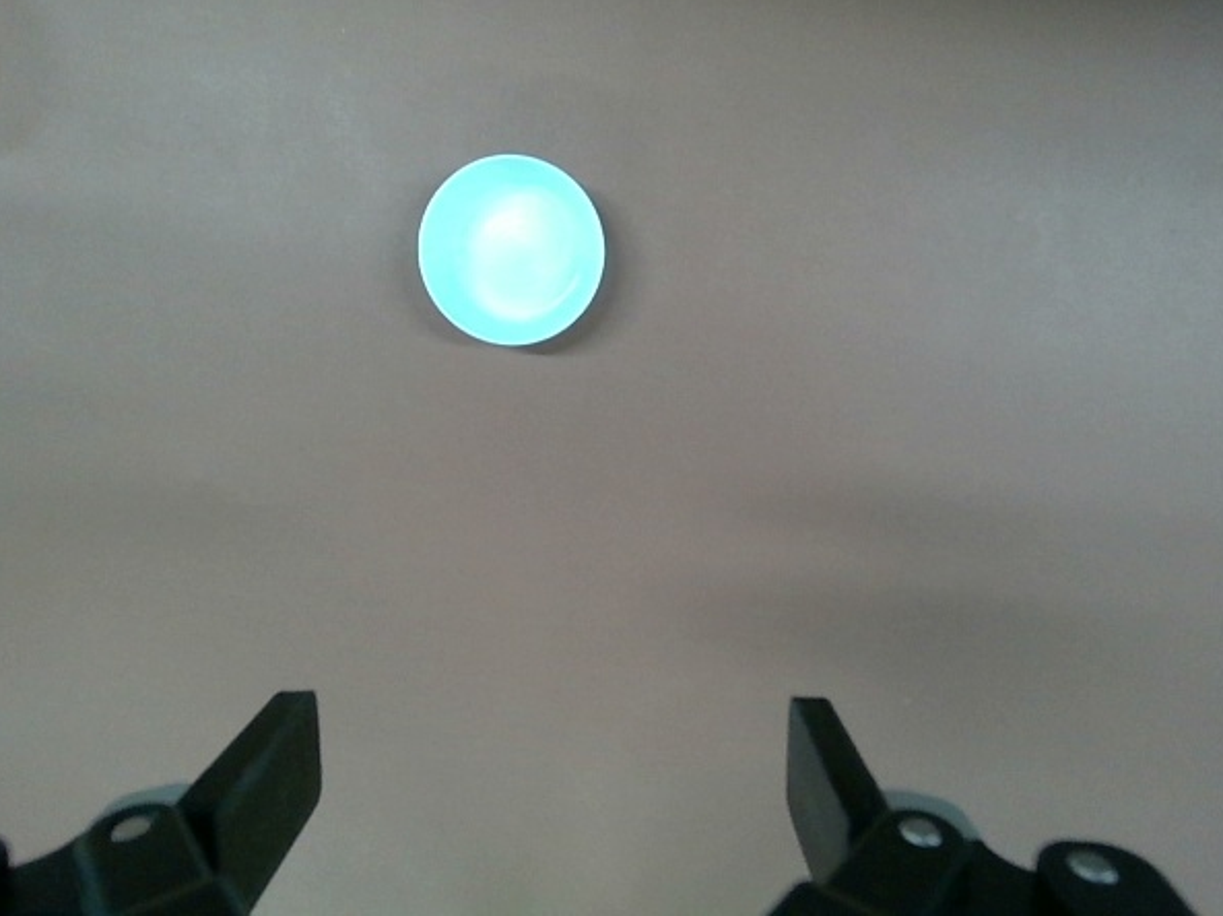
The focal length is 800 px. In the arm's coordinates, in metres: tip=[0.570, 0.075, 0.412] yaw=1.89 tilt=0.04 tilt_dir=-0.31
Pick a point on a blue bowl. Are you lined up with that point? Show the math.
Blue bowl: pixel (510, 225)
Spot straight below the gripper: (604, 426)
Gap right in the picture ~ -0.063 m
Gap up in the picture ~ 0.139 m
Picture right, in the arm's axes = (cos(yaw), sin(yaw)) = (cos(1.89), sin(1.89)) = (-0.314, 0.949)
Picture up, in the arm's axes = (-sin(yaw), cos(yaw)) = (-0.949, -0.314)
Move = gap right * picture right + gap up * picture up = -0.063 * (-0.314, 0.949) + 0.139 * (-0.949, -0.314) = (-0.112, -0.103) m
Target = tip + move = (0.570, 0.075) + (-0.112, -0.103) = (0.458, -0.028) m
Distance to move = sqrt((-0.112)**2 + (-0.103)**2) = 0.152 m
Lined up (within 0.02 m)? 0.152 >= 0.02, so no
